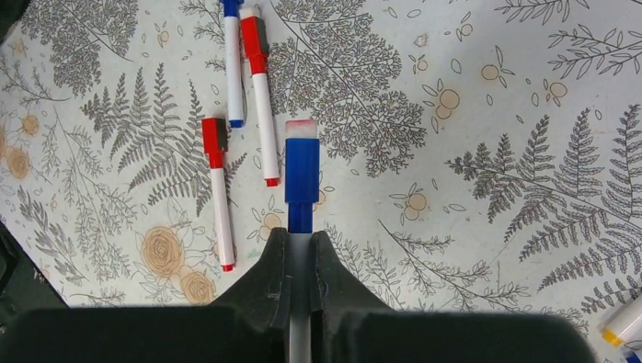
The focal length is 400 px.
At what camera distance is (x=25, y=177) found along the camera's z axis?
345mm

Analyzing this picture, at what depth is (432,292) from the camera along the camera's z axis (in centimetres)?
23.3

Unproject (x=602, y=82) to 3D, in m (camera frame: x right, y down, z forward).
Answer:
(0.138, -0.049, 0.200)

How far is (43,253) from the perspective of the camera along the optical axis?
1.124 feet

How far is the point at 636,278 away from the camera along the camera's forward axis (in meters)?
0.20

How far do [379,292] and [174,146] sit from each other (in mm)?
177

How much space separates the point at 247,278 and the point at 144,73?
0.25m

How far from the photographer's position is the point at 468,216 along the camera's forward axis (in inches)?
8.81

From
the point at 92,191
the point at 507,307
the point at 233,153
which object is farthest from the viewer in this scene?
the point at 92,191

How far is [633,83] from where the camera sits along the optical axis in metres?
0.20

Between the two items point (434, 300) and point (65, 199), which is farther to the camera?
point (65, 199)

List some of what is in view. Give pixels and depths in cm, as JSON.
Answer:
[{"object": "pen", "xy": [300, 270], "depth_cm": 10.2}]

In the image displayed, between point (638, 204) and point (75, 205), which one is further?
point (75, 205)

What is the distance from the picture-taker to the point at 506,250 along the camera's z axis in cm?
21.8

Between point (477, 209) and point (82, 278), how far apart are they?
317 mm

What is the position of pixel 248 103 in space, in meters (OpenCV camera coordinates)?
(-0.048, -0.052, 0.265)

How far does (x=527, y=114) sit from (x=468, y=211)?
0.06 m

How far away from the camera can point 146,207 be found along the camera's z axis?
0.30 metres
